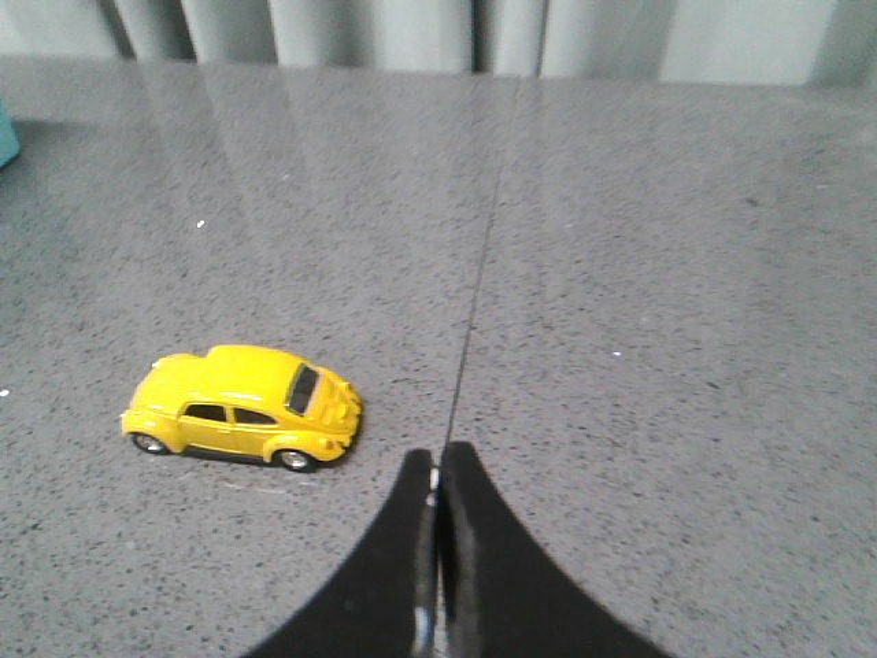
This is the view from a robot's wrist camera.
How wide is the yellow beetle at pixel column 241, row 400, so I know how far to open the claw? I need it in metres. 0.049 m
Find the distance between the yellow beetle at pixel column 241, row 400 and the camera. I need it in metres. 0.286 m
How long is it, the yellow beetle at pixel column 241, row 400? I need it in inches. 3.9 in
